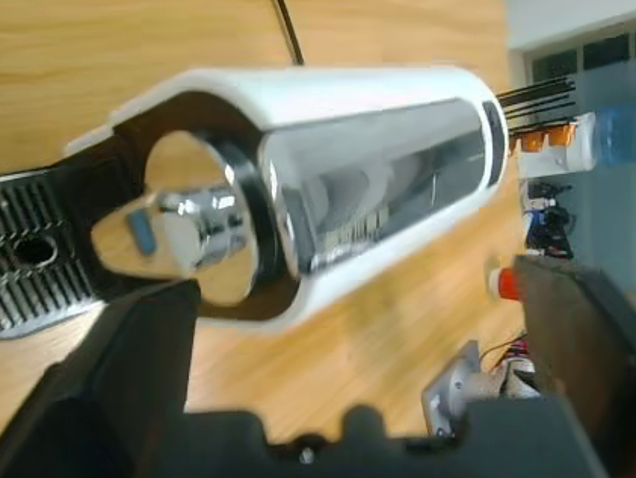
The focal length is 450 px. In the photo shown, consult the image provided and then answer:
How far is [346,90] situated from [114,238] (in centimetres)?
10.5

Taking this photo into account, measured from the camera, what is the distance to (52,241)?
0.270m

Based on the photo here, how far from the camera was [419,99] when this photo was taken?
0.220m

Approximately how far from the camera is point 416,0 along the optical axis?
64.3cm

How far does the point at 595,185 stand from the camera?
8.244 ft

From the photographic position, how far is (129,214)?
0.165 metres

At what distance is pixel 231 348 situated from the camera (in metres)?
0.385

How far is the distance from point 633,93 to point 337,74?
8.938ft

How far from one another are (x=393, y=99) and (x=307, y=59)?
0.300 metres

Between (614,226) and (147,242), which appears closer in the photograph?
(147,242)

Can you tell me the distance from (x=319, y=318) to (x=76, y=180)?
0.276 meters

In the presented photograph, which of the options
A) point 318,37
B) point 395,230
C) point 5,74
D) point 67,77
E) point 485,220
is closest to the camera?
point 395,230

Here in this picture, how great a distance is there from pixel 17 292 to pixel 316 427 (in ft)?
1.017

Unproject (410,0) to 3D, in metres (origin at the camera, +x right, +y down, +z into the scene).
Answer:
(0.122, -0.307, 0.633)

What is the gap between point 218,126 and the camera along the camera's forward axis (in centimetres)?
16.7

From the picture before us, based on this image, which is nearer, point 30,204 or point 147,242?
point 147,242

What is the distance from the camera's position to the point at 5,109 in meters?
0.283

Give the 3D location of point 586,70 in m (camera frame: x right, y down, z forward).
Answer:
(1.404, -0.873, 2.414)

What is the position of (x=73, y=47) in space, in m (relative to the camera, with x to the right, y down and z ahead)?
(-0.155, -0.120, 0.315)

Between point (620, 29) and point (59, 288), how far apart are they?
110.41 inches

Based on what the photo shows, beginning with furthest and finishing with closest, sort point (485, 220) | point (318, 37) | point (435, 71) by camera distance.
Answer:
point (485, 220)
point (318, 37)
point (435, 71)

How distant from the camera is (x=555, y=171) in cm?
232.7

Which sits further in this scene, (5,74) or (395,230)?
(5,74)
